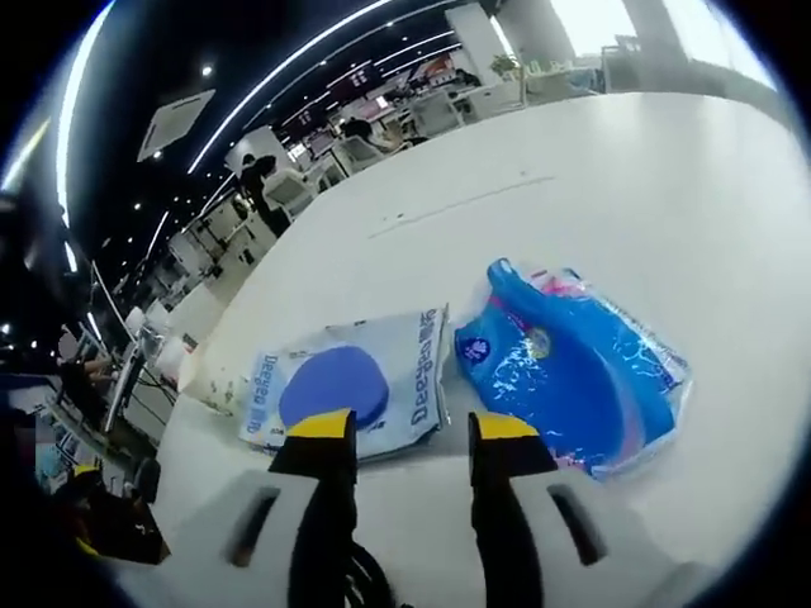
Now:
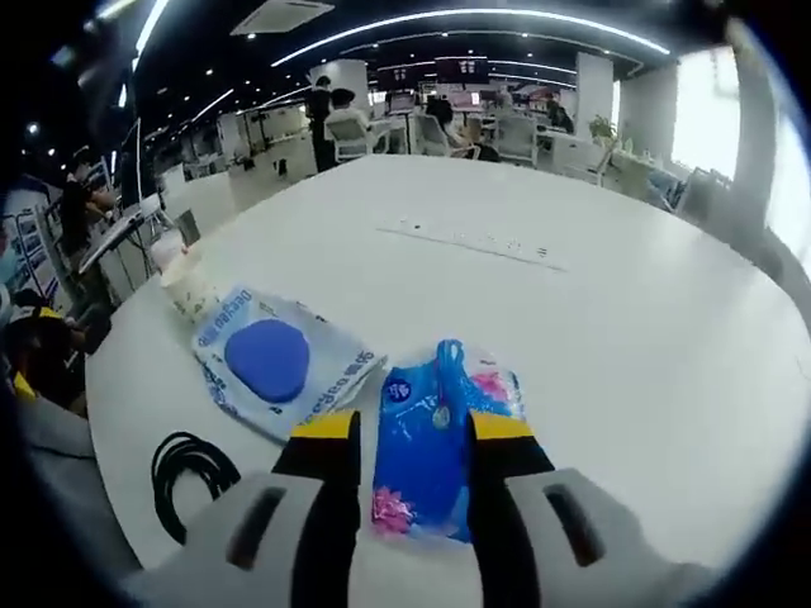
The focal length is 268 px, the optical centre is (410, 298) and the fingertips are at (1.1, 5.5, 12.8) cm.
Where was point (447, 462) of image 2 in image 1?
[584, 382]
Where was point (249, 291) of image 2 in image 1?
[272, 354]
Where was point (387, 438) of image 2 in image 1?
[496, 406]
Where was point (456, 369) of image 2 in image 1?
[521, 283]
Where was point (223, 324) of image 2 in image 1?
[265, 398]
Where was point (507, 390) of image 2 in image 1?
[576, 285]
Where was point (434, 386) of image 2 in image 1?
[509, 321]
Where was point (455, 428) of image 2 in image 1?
[564, 343]
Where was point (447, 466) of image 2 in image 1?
[587, 386]
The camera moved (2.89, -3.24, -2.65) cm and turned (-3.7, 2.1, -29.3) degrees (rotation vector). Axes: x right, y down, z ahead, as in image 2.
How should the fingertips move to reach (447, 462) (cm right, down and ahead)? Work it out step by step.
Match in image 1: (584, 382)
Lens distortion: too large to triangulate
Estimated depth ≈ 13.7 cm
Right of the camera ≈ 2.2 cm
Down from the camera ≈ 9.9 cm
From the fingertips = (right, down, depth) - fingertips = (2.2, 9.9, 13.7) - (1.1, 5.5, 12.8) = (1.1, 4.4, 0.9) cm
Between the fingers? no
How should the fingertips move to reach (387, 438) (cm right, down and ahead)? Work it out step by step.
Match in image 1: (496, 406)
Lens distortion: too large to triangulate
Estimated depth ≈ 15.6 cm
Right of the camera ≈ -1.5 cm
Down from the camera ≈ 9.1 cm
From the fingertips = (right, down, depth) - fingertips = (-1.5, 9.1, 15.6) - (1.1, 5.5, 12.8) = (-2.6, 3.6, 2.8) cm
Between the fingers? no
